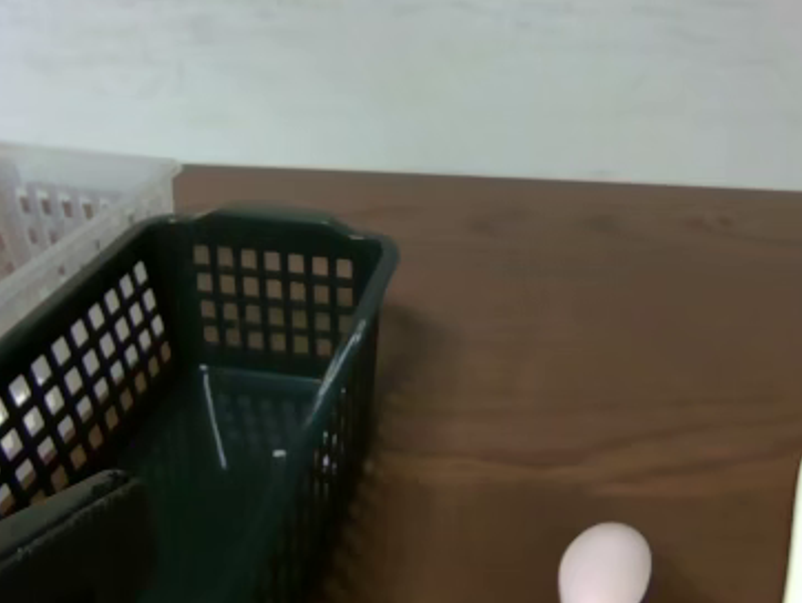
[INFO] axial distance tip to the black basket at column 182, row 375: 24.0 centimetres
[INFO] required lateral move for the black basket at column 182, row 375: left
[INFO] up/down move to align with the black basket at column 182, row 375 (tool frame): 12.8 centimetres down
